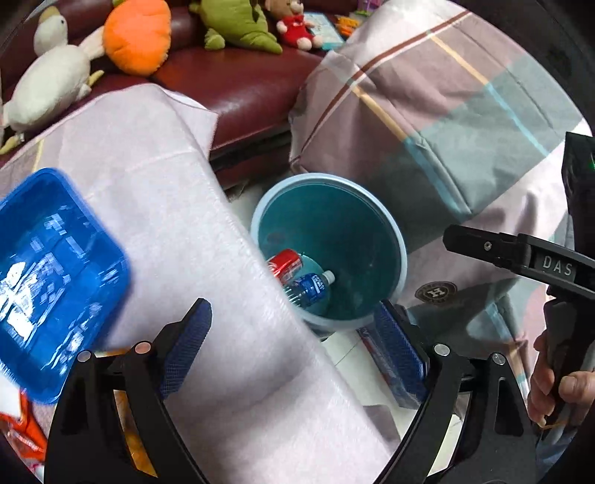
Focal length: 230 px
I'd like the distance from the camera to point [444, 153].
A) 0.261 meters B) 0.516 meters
A
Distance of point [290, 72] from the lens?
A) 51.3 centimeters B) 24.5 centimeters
A
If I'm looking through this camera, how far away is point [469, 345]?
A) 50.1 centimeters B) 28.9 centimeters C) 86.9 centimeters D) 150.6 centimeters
B
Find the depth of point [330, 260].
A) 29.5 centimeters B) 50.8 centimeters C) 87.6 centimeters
B
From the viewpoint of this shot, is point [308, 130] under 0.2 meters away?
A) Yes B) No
B
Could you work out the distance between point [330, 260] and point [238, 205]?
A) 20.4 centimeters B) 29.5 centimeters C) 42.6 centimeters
C
